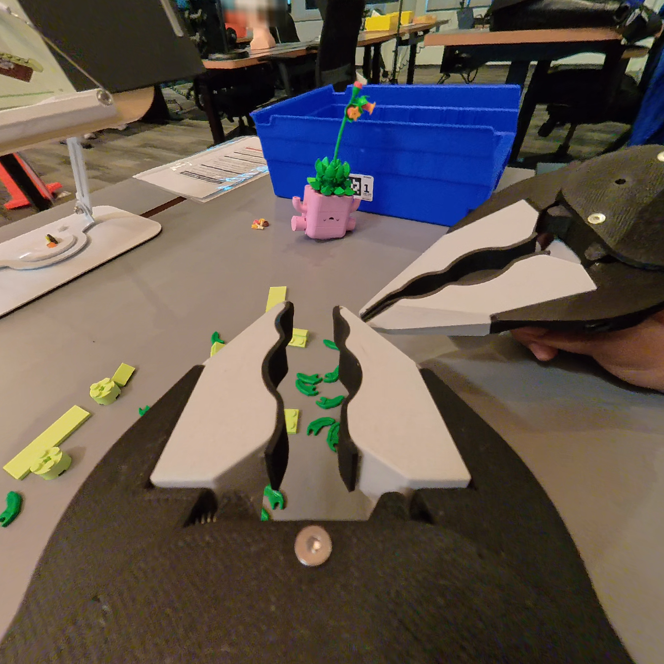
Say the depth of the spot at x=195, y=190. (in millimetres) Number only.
479

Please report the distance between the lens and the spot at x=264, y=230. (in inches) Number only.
15.0

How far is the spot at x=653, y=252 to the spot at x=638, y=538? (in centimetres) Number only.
13.3

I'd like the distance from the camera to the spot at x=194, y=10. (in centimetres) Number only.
183.4

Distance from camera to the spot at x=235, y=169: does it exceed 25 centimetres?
yes

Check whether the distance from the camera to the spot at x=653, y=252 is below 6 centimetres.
no

